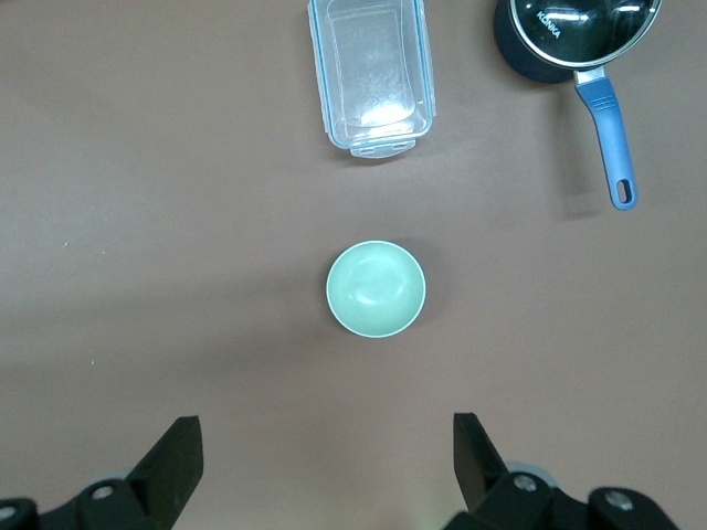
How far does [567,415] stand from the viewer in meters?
0.63

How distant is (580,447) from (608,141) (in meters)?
0.44

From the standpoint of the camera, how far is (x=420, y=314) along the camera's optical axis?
0.63 meters

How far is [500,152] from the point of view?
1.938ft

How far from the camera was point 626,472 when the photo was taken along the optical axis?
2.095 feet

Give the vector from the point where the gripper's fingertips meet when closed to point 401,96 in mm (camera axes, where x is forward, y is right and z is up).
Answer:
(361, 67, 269)

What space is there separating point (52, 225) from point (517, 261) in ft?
2.25

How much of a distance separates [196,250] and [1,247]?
0.30 m

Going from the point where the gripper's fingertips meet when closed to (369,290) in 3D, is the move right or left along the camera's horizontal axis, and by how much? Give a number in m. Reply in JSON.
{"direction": "right", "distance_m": 0.030}

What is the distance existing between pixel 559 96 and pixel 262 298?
50.4cm

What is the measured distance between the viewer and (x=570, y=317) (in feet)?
2.02

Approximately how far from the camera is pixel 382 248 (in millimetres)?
593

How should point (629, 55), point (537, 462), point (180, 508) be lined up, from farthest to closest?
point (537, 462) → point (629, 55) → point (180, 508)

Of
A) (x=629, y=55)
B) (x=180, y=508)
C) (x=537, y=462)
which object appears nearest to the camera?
(x=180, y=508)

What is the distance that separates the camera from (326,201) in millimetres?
612

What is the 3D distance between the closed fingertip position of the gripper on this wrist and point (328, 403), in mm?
508

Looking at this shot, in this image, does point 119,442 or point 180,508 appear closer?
point 180,508

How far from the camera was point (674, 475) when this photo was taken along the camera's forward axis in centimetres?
63.6

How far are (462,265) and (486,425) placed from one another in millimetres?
246

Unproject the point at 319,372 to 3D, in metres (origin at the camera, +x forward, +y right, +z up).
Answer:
(0.644, -0.055, -0.160)

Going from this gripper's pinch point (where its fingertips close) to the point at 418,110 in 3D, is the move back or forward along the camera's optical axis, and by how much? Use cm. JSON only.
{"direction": "forward", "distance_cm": 36.2}

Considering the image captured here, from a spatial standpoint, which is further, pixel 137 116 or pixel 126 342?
pixel 126 342

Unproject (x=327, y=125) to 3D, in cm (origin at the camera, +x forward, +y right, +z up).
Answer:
(53.8, -3.6, 17.8)

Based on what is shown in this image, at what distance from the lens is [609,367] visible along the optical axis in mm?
620

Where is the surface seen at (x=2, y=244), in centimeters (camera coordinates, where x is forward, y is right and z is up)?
(64.1, -53.5, 3.4)

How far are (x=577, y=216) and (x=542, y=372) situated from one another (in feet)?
0.76
